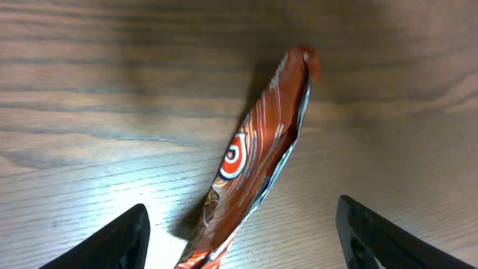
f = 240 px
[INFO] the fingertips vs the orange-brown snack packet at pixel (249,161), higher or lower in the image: lower
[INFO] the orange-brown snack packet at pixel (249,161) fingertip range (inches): 2.9
